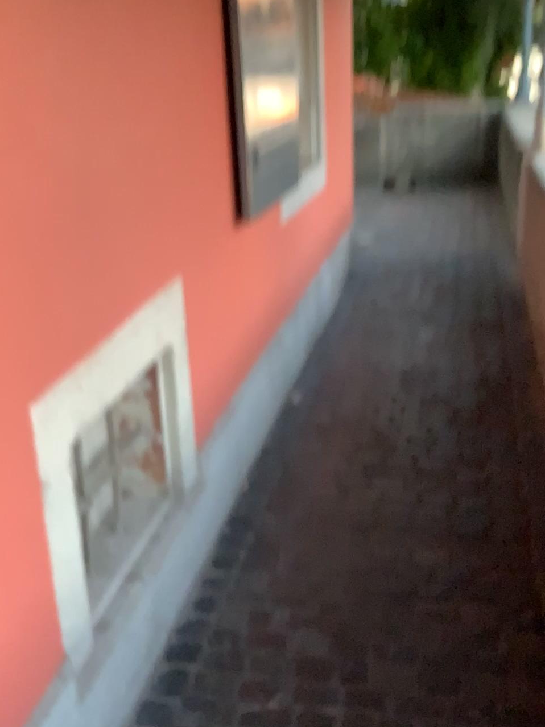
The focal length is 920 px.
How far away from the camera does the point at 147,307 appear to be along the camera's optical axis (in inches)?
81.0

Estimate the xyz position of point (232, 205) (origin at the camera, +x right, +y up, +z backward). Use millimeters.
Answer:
(-123, 481, -2817)

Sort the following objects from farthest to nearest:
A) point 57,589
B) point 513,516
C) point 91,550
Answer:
point 513,516 > point 91,550 > point 57,589

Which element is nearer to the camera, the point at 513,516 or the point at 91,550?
the point at 91,550

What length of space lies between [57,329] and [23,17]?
20.0 inches

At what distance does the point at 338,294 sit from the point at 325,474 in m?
2.07

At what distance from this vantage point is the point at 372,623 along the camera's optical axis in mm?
2157

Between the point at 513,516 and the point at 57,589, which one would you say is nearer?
the point at 57,589

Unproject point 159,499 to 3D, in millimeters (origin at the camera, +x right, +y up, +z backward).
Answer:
(-292, -352, -2354)

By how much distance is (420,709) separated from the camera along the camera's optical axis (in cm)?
188

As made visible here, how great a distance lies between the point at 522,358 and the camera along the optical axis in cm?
378

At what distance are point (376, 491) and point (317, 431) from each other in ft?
1.65

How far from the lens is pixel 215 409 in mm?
2814

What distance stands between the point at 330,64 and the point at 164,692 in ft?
11.8

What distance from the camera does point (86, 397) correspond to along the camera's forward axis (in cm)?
173

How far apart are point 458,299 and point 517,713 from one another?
2.99m

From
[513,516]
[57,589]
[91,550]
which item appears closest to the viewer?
[57,589]

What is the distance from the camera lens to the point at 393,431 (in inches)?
126

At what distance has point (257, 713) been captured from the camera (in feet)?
6.15

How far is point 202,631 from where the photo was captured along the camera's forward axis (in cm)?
215

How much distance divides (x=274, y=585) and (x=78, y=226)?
3.58ft

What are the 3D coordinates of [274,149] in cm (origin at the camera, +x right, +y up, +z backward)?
(1, 72, -316)

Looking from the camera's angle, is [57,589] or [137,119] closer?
[57,589]
